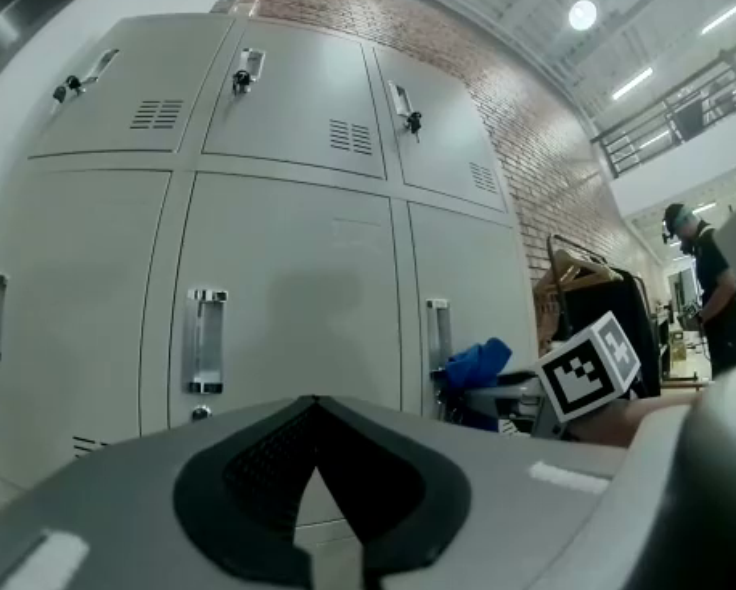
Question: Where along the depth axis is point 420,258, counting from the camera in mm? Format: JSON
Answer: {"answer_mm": 342}

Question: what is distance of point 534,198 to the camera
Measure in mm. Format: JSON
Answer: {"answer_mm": 1518}

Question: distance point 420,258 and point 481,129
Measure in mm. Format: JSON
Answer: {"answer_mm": 446}

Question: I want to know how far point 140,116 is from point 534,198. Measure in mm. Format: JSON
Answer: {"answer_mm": 2027}

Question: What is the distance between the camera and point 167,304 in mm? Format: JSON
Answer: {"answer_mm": 194}

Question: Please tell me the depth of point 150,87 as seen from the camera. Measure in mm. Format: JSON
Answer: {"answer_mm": 201}

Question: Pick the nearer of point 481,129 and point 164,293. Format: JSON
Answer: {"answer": "point 164,293"}

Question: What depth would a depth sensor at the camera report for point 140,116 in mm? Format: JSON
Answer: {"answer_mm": 193}

